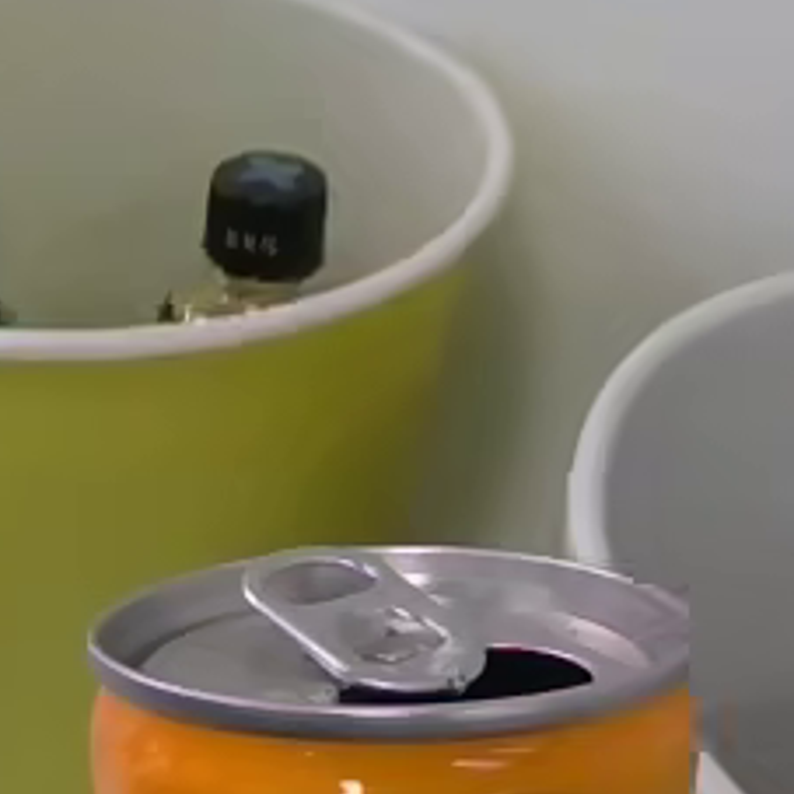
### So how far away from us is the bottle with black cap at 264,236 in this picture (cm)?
33.7 cm

